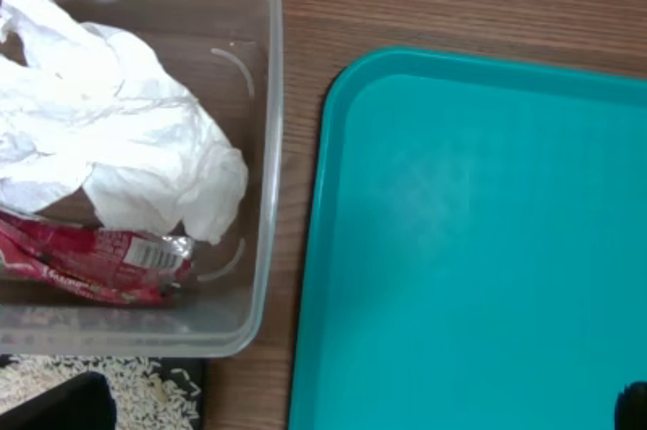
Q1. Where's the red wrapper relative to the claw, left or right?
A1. left

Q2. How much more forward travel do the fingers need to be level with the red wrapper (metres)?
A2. around 0.192 m

